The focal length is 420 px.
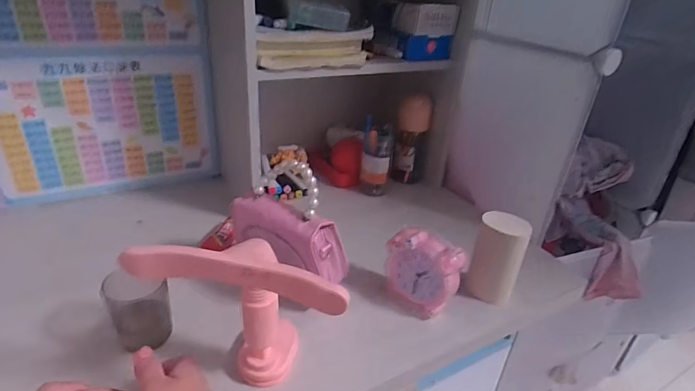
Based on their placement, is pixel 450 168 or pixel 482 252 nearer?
pixel 482 252

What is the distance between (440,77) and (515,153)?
204mm

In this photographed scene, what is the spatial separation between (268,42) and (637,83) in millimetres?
777

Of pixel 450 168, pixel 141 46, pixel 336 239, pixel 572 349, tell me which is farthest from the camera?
pixel 572 349

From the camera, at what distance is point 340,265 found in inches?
20.92

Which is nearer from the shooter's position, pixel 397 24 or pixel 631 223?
pixel 397 24

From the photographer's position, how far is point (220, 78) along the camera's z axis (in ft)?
2.523

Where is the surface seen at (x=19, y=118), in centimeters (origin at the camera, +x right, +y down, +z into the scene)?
(-51.2, -12.0, 65.3)

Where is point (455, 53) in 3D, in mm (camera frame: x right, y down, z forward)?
(197, -258, 761)

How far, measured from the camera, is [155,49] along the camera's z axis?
2.288 feet

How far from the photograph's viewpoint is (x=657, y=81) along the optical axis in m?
0.843

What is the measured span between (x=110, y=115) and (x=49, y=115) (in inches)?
3.38

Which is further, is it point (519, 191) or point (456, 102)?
point (456, 102)

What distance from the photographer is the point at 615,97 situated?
0.937 m

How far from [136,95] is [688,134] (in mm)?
1012

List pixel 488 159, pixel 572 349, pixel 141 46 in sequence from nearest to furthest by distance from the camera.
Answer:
1. pixel 141 46
2. pixel 488 159
3. pixel 572 349

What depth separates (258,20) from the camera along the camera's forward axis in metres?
0.664

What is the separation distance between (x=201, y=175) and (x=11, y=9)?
1.247ft

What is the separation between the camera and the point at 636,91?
2.918 ft

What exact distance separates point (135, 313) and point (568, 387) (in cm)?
112.6

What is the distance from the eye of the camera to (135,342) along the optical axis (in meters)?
0.478

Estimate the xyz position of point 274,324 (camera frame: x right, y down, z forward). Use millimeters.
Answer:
(-75, 132, 429)

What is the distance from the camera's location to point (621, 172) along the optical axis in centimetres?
89.5
